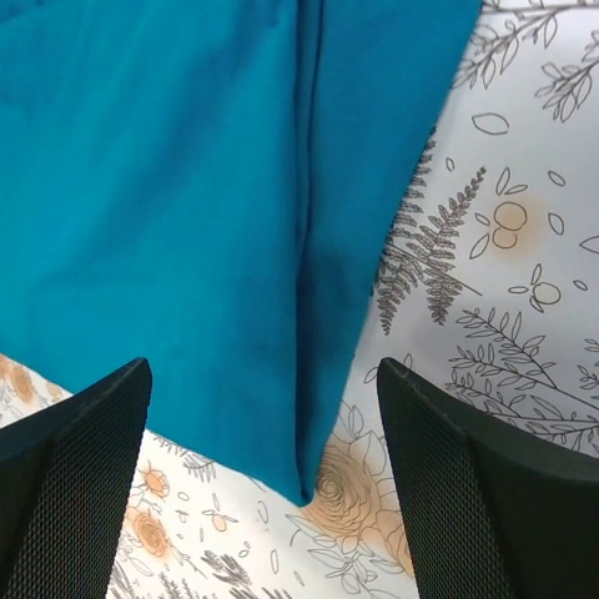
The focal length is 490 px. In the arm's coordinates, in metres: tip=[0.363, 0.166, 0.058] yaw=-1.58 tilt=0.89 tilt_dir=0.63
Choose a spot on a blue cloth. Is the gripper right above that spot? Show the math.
Blue cloth: pixel (196, 165)
Where the gripper would land: (327, 340)
Offset right in the image: about -0.042 m
Offset up in the image: about 0.063 m
Image right, in the arm's axes = (cos(yaw), sin(yaw)) = (cos(-1.58), sin(-1.58)) = (-0.009, -1.000)
Image up, in the arm's axes = (-sin(yaw), cos(yaw)) = (1.000, -0.009)
Move = offset right * image right + offset up * image up = -0.042 * (-0.009, -1.000) + 0.063 * (1.000, -0.009) = (0.063, 0.041) m
Goal = tip + move = (0.363, 0.166) + (0.063, 0.041) = (0.426, 0.207) m
Distance to move = sqrt(0.063^2 + 0.041^2) = 0.075 m
Lined up (within 0.02 m)? 0.075 >= 0.02, so no
